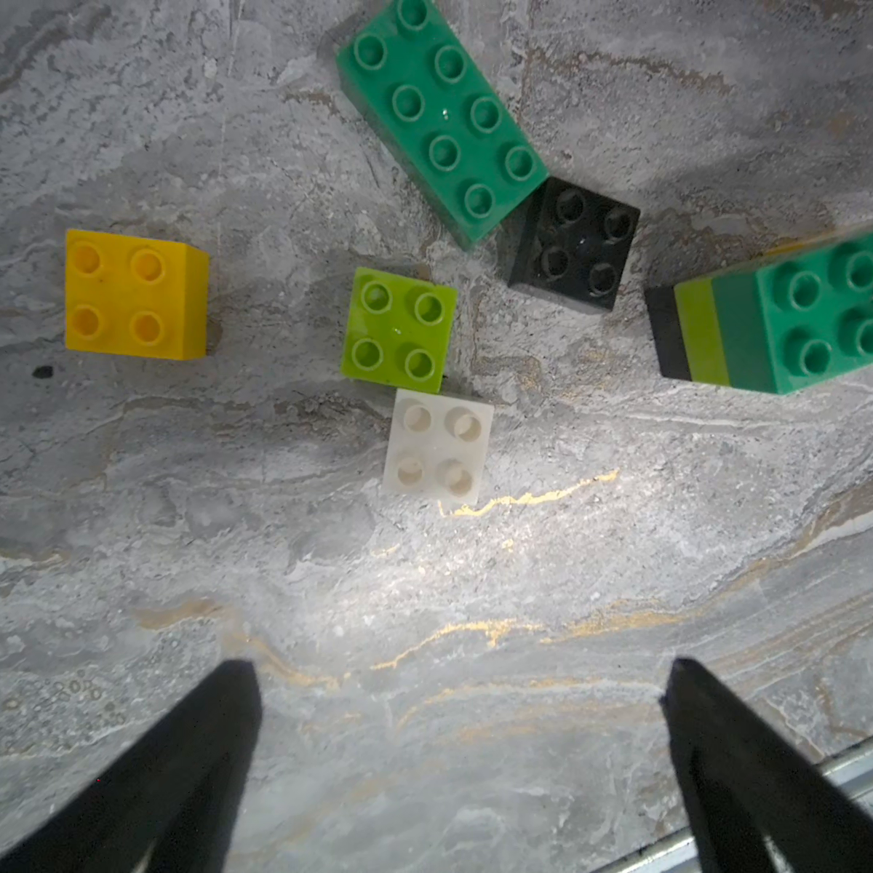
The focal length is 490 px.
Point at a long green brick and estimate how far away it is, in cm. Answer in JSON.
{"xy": [417, 86], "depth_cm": 14.3}
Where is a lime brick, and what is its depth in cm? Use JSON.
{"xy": [402, 311], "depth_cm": 15.1}
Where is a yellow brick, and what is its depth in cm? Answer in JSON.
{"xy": [135, 283], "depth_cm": 14.0}
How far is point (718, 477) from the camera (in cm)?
19.3
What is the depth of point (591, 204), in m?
0.153
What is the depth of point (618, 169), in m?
0.172
